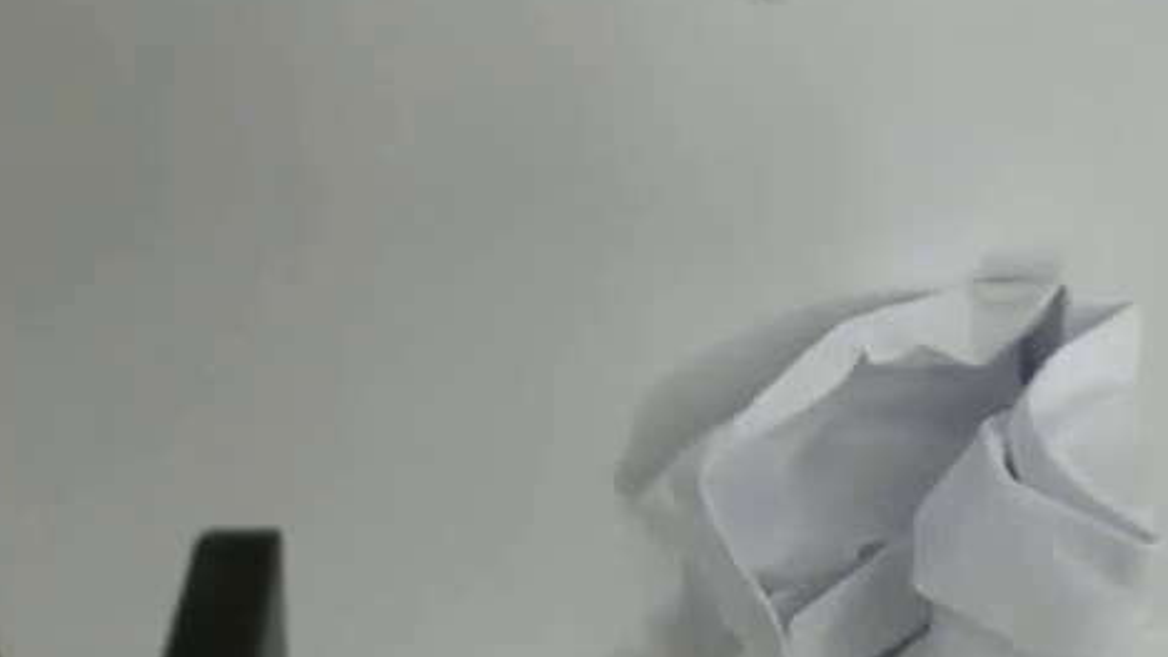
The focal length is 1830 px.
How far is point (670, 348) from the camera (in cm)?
25.1
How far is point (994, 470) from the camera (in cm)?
26.4
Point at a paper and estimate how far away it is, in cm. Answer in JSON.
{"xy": [907, 530], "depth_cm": 27.7}
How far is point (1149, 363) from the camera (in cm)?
26.6
